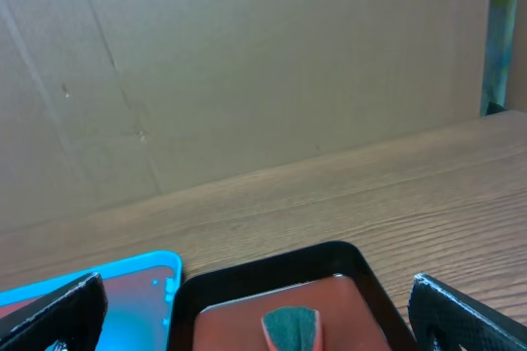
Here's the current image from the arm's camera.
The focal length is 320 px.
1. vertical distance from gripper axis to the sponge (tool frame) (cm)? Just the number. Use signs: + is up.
-15
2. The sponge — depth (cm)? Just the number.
27
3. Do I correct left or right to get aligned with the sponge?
right
